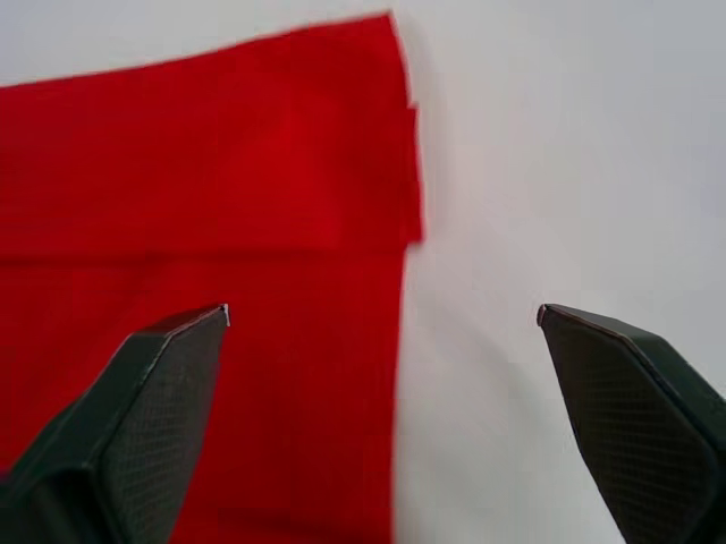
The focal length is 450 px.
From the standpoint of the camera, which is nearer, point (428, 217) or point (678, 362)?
point (678, 362)

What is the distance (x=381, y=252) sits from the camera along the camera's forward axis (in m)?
0.160

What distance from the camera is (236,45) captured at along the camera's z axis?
0.205m

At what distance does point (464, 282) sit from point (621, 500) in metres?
0.086

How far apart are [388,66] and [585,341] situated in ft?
0.474

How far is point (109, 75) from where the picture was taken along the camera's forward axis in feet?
0.705

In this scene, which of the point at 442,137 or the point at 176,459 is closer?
the point at 176,459

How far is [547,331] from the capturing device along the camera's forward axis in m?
0.101

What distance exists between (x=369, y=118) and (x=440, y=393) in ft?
0.363

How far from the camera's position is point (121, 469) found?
0.187 feet

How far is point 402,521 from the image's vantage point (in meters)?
0.123

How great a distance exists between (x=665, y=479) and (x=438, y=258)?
10.1 centimetres

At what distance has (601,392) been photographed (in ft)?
0.250

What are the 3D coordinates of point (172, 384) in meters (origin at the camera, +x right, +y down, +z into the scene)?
(-0.030, 0.019, 0.070)

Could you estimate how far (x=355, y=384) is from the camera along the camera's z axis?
14.2 cm

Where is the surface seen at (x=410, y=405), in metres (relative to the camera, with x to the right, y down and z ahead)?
(0.015, 0.043, 0.138)

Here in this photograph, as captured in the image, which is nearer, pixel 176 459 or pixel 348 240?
pixel 176 459

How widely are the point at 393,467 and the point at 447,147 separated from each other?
114mm

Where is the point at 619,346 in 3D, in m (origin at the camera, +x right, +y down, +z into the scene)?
(0.042, 0.013, 0.071)

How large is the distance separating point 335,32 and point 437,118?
6.4 cm

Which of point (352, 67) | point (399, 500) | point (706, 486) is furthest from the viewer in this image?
point (352, 67)

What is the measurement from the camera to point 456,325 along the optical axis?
14.6 centimetres

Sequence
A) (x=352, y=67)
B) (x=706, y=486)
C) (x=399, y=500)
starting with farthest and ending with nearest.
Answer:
(x=352, y=67)
(x=399, y=500)
(x=706, y=486)
